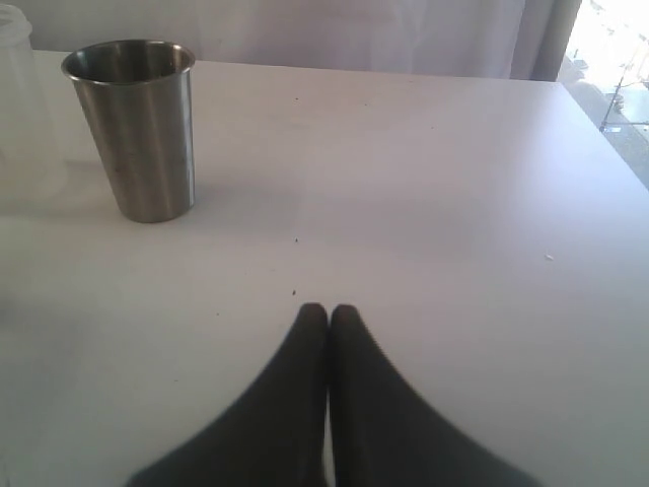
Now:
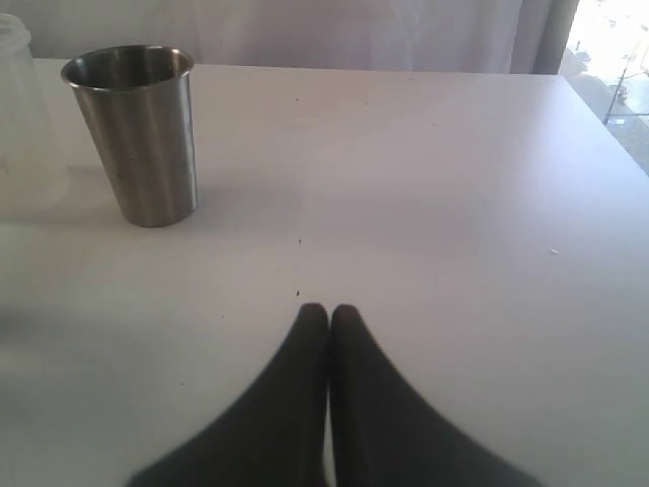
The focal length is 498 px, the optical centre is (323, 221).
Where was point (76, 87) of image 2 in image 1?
[76, 80]
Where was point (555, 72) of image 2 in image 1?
[553, 79]
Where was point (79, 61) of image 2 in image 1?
[80, 54]
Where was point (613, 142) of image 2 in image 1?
[609, 150]
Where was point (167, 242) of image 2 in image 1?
[164, 239]
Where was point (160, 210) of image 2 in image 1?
[158, 206]
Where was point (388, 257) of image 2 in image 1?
[385, 258]
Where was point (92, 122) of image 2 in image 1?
[92, 116]
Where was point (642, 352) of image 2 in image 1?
[635, 359]
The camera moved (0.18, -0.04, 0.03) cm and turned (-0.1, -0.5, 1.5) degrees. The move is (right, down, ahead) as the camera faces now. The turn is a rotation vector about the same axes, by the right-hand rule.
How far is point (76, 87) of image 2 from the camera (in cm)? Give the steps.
Same point in image 1: (76, 80)
Lens distortion: small
With the camera's turn undone = (76, 80) rotated by (0.1, 0.5, -1.5) degrees = (78, 86)
Parallax in x = 78 - 76 = 2 px, too small to triangulate
Depth by eye ≈ 33.4 cm
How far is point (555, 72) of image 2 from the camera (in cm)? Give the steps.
Same point in image 1: (553, 79)
Lens distortion: small
With the camera's turn undone = (553, 79) rotated by (0.1, 0.5, -1.5) degrees = (555, 71)
Parallax in y = 71 - 72 = -1 px, too small to triangulate
Depth by eye ≈ 78.1 cm
